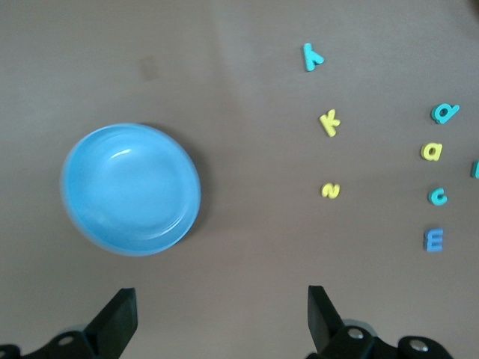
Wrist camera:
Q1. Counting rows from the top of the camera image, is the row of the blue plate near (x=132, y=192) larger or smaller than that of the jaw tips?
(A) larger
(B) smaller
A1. (B) smaller

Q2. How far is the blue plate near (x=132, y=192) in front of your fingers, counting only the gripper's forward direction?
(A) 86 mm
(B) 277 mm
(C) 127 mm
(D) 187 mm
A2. (B) 277 mm

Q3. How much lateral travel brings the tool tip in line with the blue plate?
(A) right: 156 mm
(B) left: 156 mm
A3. (B) left: 156 mm

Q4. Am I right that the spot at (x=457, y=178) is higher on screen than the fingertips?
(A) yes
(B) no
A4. (A) yes

